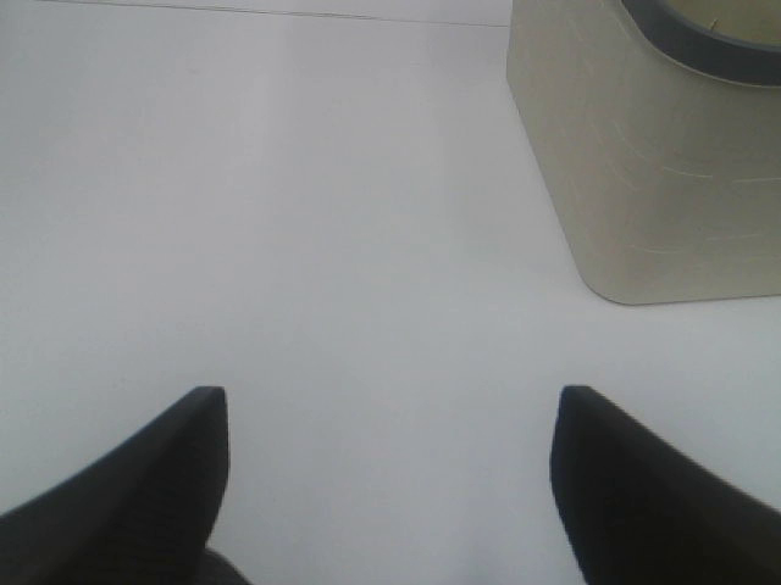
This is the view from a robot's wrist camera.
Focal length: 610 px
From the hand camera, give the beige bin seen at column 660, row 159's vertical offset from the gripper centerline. Looks like 12 millimetres up.
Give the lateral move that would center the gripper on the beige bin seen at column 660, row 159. Probably 147 millimetres to the right.
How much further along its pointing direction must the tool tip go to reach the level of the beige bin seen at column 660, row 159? I'd say 221 millimetres.
